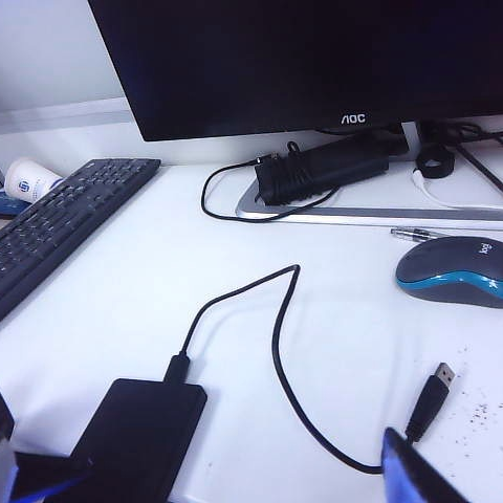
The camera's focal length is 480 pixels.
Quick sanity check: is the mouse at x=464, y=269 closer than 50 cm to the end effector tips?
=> Yep.
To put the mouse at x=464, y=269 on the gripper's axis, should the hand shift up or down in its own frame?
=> Down.
